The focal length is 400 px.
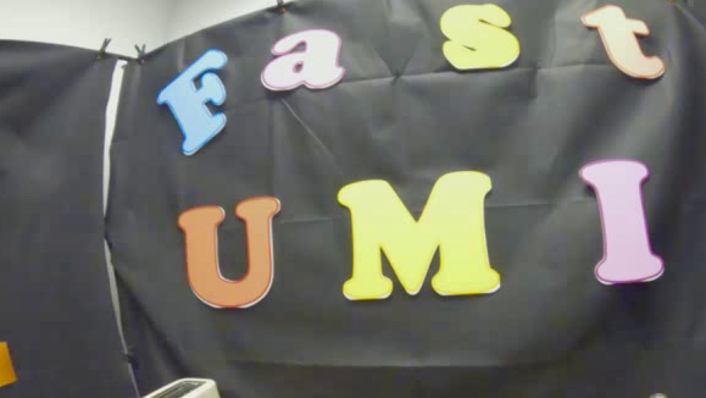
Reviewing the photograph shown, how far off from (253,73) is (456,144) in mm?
623

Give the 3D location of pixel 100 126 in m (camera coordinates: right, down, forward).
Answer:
(-0.747, -0.299, 0.992)

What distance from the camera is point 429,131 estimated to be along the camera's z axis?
918 mm

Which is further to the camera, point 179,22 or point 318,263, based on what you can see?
point 179,22

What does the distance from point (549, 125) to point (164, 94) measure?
1.08 m

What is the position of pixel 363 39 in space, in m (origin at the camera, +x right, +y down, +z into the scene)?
(0.023, -0.509, 1.010)

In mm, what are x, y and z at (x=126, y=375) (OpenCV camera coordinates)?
(-697, 543, 918)

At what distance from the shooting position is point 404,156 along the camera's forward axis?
920 mm

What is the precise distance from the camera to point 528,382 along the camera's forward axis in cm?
69.4

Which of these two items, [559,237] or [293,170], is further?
[293,170]

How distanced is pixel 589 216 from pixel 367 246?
1.677ft

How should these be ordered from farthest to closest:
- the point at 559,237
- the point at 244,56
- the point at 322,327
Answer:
1. the point at 244,56
2. the point at 322,327
3. the point at 559,237

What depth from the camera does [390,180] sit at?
3.015 feet

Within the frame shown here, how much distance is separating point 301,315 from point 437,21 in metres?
0.95

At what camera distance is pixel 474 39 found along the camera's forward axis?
93.3cm

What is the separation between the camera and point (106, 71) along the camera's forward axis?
3.345ft

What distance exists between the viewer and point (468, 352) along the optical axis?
29.72 inches

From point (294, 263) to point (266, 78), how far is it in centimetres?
59.2

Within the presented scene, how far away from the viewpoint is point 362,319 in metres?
0.85

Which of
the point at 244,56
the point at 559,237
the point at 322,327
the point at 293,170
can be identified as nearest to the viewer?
the point at 559,237

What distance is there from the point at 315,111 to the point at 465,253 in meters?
0.55

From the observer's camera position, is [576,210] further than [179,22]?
No

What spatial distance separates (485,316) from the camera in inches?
30.27
